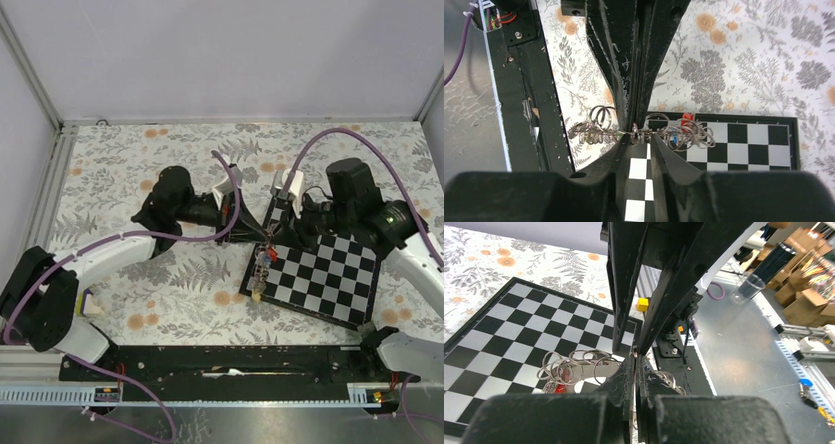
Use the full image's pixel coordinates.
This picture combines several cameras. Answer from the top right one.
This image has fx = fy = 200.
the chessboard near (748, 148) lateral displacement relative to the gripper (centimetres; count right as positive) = 19.0
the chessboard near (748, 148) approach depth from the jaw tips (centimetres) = 9.6
